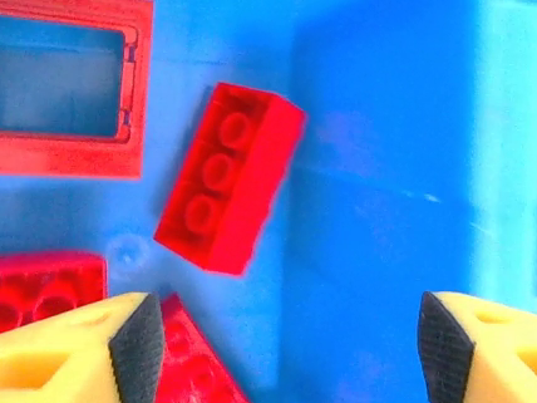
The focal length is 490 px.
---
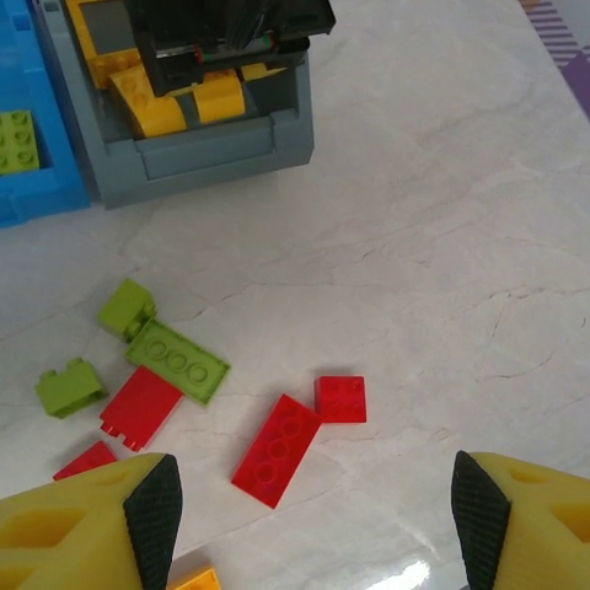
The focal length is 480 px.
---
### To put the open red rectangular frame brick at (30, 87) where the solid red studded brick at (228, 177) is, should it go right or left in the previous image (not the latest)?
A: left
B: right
B: right

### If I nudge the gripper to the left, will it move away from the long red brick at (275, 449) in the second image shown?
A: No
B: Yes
A: No

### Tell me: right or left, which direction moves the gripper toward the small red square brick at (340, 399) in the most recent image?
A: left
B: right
B: right

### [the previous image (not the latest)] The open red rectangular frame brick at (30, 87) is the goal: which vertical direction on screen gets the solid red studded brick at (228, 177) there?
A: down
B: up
B: up

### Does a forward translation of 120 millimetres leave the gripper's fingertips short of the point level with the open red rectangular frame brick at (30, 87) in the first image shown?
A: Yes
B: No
B: No

